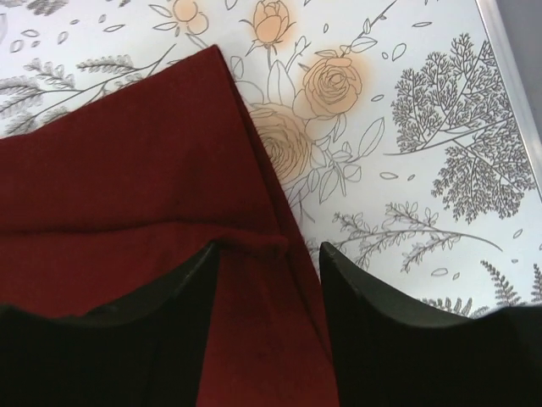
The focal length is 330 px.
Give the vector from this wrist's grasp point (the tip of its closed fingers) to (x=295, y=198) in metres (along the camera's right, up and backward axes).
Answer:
(0.013, 0.023, -0.015)

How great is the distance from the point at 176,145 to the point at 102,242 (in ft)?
0.196

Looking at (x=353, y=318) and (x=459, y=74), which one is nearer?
(x=353, y=318)

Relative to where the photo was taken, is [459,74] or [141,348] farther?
[459,74]

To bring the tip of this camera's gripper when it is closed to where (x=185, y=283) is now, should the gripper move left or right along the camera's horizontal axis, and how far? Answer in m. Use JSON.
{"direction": "left", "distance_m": 0.024}

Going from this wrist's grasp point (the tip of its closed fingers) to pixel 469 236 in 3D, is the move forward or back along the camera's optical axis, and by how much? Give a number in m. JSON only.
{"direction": "forward", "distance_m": 0.019}

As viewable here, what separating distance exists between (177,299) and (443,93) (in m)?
0.147

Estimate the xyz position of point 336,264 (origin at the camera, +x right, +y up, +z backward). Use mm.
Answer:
(23, -20, -115)

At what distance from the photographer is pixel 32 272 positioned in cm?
15.9

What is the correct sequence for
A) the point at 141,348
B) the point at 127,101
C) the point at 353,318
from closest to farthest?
the point at 141,348
the point at 353,318
the point at 127,101

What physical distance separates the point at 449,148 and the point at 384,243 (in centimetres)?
5.6

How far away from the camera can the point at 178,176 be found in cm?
15.2

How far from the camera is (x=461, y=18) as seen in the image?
14.8 centimetres

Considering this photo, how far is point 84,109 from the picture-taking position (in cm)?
14.9

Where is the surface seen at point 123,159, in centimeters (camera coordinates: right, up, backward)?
(-6.7, 2.2, -15.1)

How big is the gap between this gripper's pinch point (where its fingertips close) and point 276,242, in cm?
0.8

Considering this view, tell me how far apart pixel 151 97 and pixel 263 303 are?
0.110 meters

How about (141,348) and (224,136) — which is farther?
(224,136)

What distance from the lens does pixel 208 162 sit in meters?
0.151

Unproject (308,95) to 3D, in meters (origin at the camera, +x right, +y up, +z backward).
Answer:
(0.017, 0.052, -0.154)

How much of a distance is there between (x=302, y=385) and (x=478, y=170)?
0.459ft

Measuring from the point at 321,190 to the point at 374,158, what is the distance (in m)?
0.030

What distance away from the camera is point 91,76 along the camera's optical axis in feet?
0.498

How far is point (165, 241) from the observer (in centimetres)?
15.7

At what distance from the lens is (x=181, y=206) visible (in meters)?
0.156

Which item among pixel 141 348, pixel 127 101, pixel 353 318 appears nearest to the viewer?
pixel 141 348

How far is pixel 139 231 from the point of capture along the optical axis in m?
0.158
